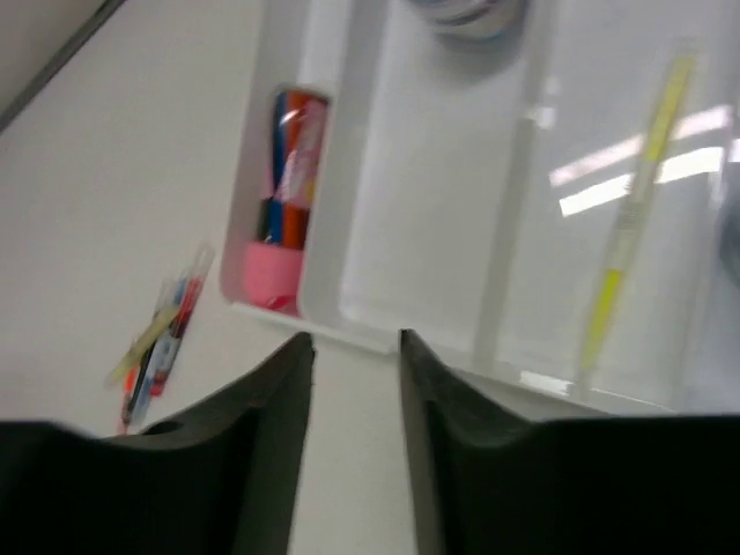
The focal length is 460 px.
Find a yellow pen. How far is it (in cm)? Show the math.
Location: (636, 205)
Endpoints: (577, 382), (689, 46)
Apparent size = sqrt((689 - 577)^2 + (382 - 46)^2) = 354 px
True size: about 15.1 cm
Depth = focal length * true size / apparent size = 460 * 15.1 / 354 = 19.6 cm
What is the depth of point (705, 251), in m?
0.183
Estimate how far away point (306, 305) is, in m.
0.259
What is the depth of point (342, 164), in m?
0.265
